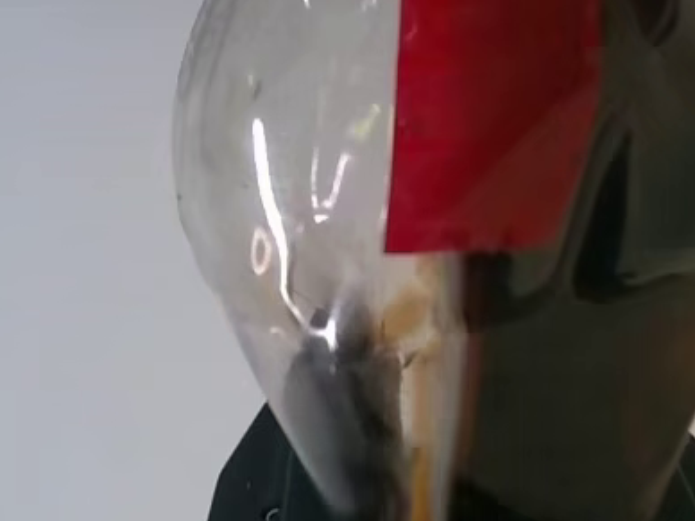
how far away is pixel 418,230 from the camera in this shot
That's 0.09 m.
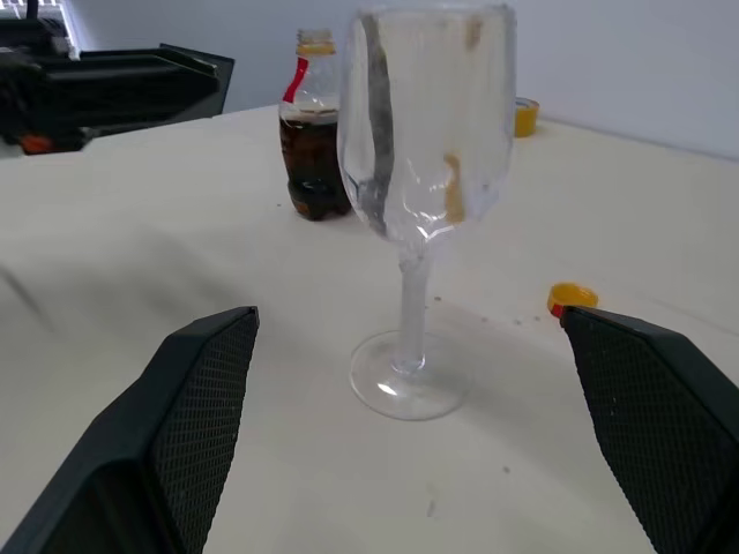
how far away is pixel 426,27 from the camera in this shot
That's 0.14 m.
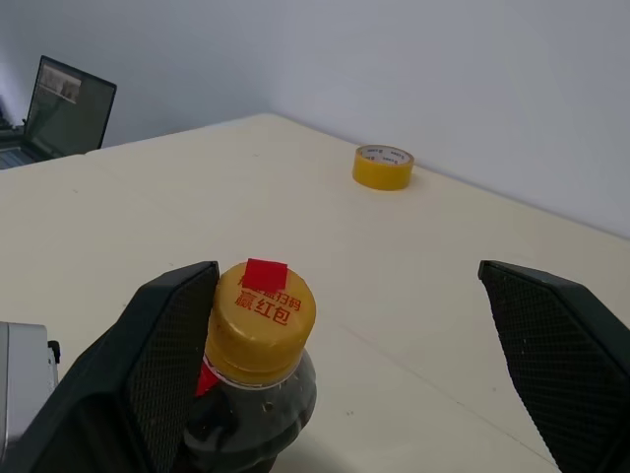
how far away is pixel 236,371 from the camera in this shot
That's 0.10 m.
